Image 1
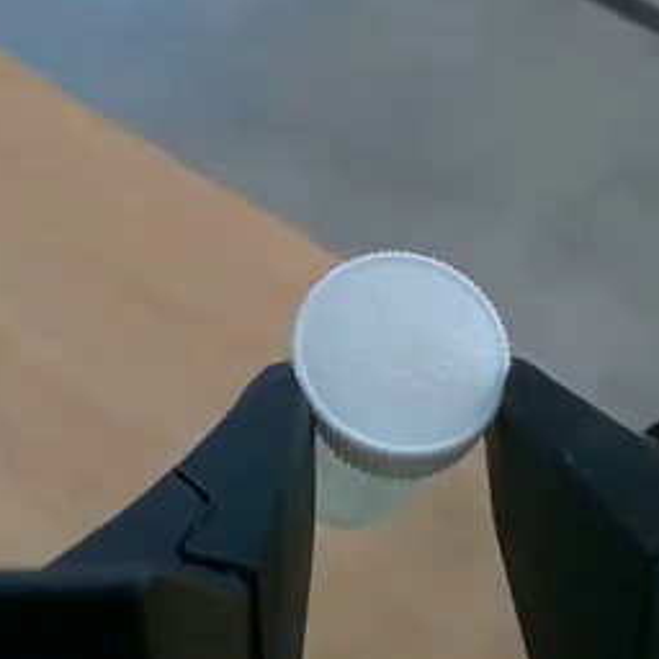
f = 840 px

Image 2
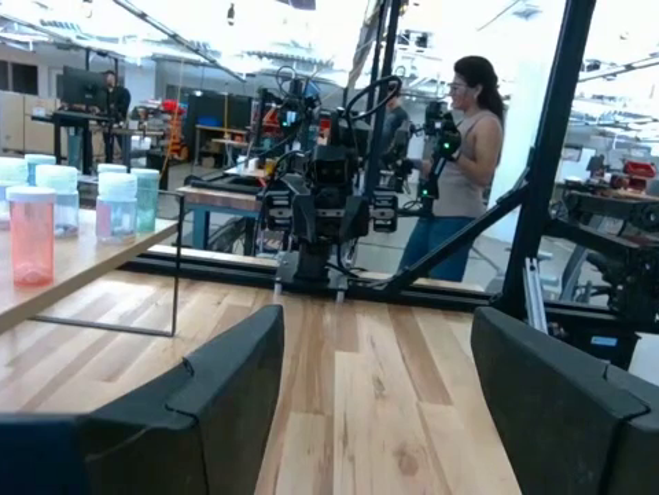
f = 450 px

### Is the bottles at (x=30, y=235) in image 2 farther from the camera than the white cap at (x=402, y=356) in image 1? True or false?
True.

